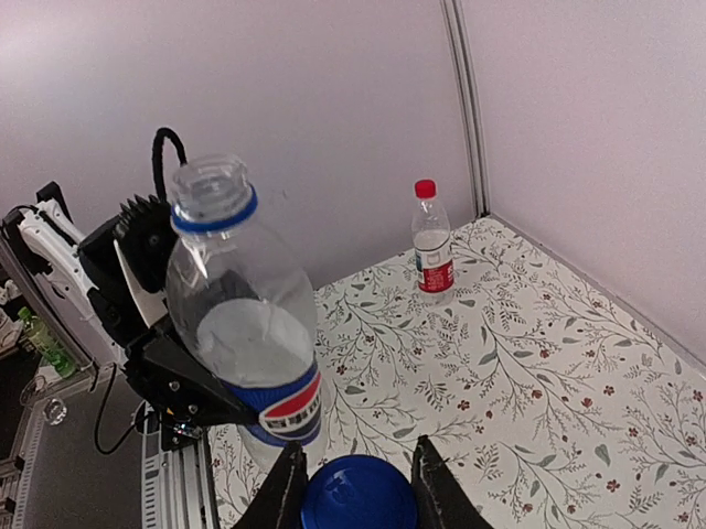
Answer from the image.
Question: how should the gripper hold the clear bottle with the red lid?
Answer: gently, so it doesn't crush

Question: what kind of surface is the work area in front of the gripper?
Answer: It's a white tabletop with a printed pattern of leafy branches and small flowers.

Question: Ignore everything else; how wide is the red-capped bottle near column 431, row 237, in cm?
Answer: About 6.2 centimeters

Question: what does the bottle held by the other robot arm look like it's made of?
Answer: It looks like clear, thin plastic.

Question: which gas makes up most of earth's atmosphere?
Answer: nitrogen

